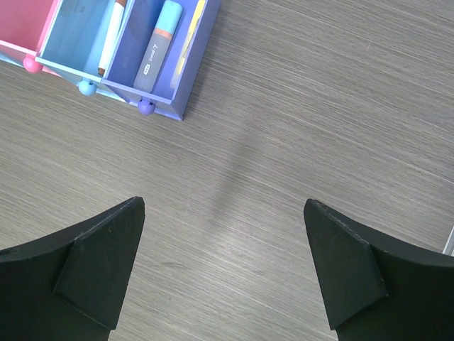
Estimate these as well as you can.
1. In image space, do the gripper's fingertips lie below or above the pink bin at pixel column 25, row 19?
below
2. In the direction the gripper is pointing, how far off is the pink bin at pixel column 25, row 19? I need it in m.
about 0.272 meters
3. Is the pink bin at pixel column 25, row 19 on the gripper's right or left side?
left
